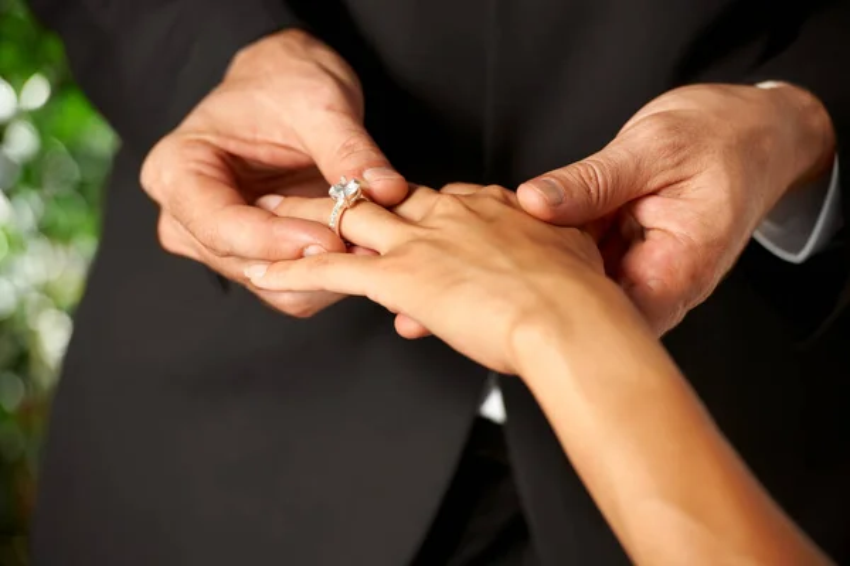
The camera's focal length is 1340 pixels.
closer one? the diamond engagement ring / the white shirt cuff
Tell me briefly.
The diamond engagement ring is nearer.
